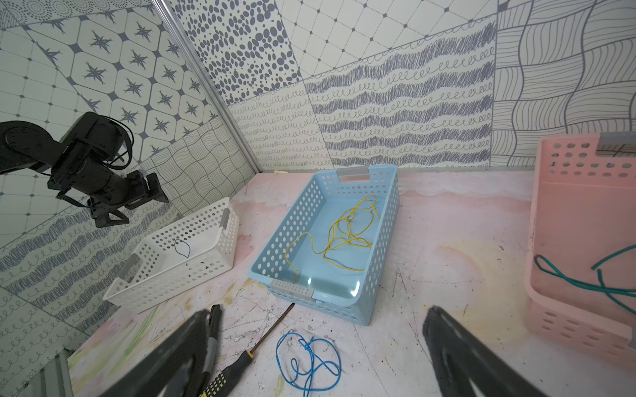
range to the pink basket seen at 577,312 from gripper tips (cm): 25.4
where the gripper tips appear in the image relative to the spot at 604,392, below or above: above
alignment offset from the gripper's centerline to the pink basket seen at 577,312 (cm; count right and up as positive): [22.8, -8.5]
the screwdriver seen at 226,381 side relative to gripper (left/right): left
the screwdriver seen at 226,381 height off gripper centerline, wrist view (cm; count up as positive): -28.5
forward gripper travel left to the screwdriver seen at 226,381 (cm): 11.3
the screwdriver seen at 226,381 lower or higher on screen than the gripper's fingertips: lower
